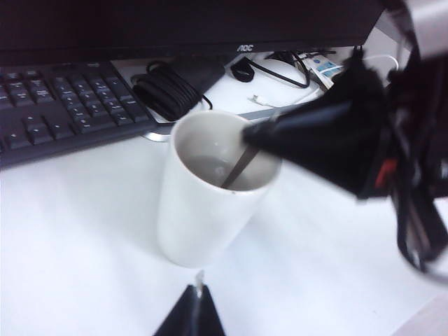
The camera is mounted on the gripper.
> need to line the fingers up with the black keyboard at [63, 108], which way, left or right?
Left
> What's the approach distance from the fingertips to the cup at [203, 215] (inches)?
4.1 in
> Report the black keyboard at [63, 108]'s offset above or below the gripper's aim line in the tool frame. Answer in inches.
1.1 in down
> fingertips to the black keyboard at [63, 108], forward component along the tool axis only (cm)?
25.7 cm
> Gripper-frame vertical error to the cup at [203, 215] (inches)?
2.0 in down
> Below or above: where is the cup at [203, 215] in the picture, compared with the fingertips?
Above
